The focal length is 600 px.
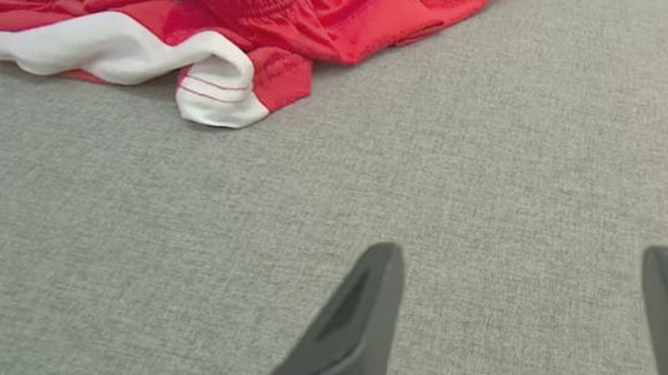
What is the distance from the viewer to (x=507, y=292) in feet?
0.639

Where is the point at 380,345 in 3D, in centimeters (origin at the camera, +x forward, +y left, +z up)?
(8.8, -0.7, -2.3)

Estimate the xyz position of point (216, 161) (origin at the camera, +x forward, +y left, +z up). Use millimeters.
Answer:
(250, 43, 10)

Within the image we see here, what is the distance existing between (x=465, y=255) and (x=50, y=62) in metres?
0.196

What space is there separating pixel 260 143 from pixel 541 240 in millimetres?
119

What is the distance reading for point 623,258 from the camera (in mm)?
200

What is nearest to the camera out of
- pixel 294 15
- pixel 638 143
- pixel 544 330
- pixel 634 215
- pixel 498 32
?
pixel 544 330

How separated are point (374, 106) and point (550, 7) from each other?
0.160m

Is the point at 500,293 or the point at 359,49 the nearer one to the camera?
the point at 500,293

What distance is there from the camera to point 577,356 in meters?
0.176

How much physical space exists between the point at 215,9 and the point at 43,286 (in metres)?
0.132

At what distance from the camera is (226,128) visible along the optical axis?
0.868 ft

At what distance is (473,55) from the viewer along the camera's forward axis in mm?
306

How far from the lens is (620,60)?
303 mm

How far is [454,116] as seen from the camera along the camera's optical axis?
0.265m

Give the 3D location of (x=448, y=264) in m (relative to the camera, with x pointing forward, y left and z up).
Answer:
(0.205, -0.039, -0.027)

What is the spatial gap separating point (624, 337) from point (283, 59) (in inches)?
7.20

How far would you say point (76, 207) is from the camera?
238 millimetres

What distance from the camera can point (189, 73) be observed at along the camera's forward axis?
0.269 m

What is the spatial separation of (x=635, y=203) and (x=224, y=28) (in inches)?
7.48

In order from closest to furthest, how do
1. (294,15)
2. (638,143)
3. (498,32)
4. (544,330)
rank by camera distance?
(544,330), (638,143), (294,15), (498,32)

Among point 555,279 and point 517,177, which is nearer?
point 555,279

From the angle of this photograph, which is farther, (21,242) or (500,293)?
(21,242)
